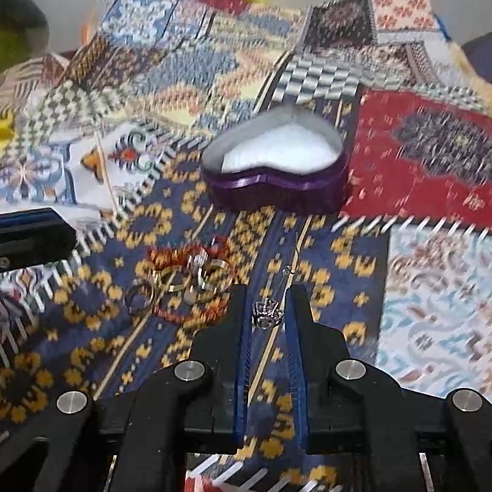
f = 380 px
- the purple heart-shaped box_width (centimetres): 10
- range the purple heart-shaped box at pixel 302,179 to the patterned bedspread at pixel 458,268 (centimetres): 10
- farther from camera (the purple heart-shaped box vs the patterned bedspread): purple heart-shaped box
